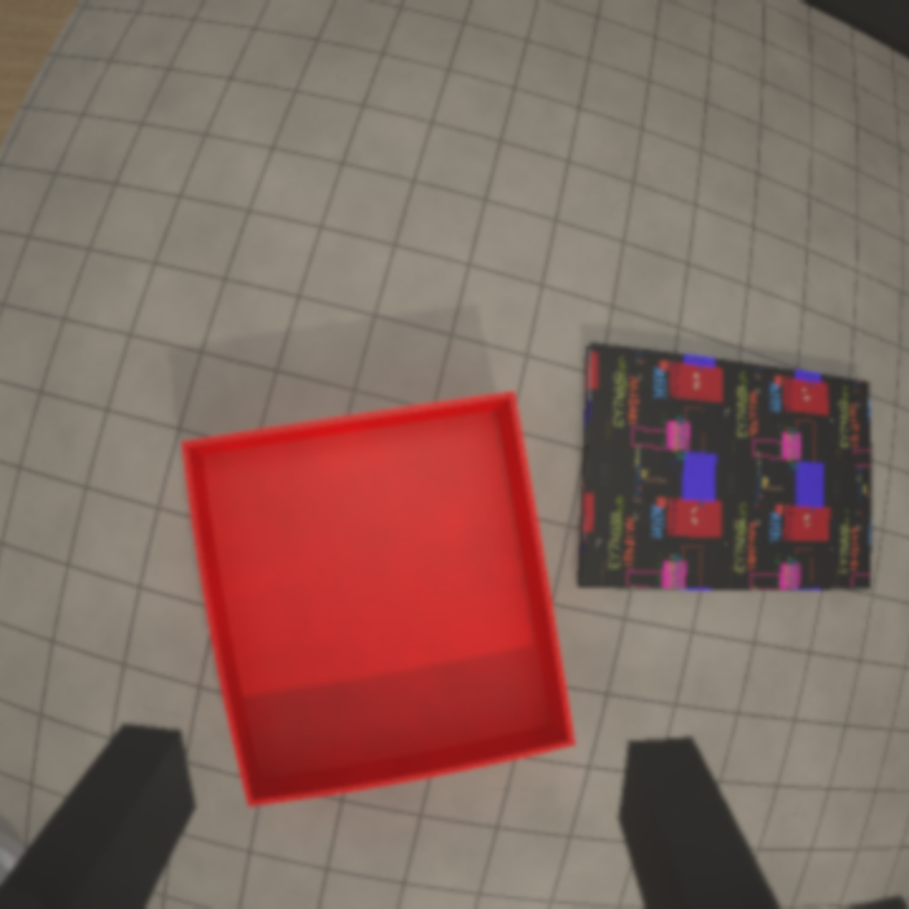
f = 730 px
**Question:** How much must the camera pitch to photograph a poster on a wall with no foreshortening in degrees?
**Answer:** 80

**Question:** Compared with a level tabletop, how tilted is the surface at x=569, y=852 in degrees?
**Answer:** 0

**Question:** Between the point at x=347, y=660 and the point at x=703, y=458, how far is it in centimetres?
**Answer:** 24.4

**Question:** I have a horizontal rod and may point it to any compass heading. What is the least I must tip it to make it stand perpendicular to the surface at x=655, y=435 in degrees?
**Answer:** 90

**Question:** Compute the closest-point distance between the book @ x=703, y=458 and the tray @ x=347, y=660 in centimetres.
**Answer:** 2.7

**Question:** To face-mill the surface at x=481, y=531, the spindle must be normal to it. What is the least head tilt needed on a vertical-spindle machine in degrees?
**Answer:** 0

